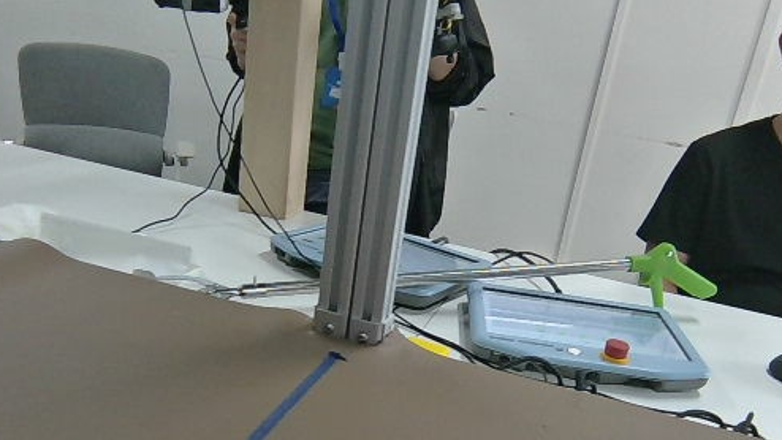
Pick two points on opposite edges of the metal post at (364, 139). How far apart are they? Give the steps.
Actual span ≈ 6.5 cm
Edges: (336, 135), (416, 147)
Span in pixels = √((416 - 336)² + (147 - 135)²) = 81 px
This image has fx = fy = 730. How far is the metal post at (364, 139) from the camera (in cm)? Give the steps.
Distance = focal length · actual span / span in pixels = 730 · 6.5 / 81 = 58.6 cm
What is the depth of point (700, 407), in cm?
87.9
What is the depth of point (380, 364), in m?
0.627
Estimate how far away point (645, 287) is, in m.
1.195
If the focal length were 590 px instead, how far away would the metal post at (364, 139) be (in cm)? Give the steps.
Distance = focal length · actual span / span in pixels = 590 · 6.5 / 81 = 47.3 cm
